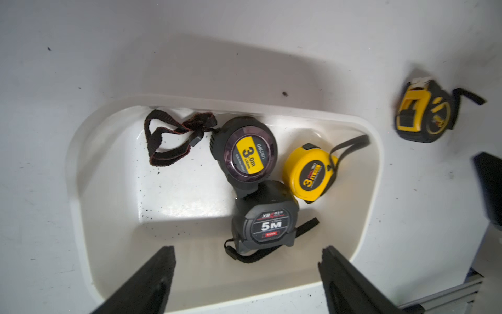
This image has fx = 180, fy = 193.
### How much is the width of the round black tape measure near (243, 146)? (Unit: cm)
approx. 5.4 centimetres

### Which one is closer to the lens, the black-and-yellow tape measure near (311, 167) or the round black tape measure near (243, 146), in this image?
the round black tape measure

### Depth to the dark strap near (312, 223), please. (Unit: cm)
approx. 22.9 centimetres

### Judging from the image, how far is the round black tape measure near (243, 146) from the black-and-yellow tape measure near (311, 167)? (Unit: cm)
approx. 8.3 centimetres

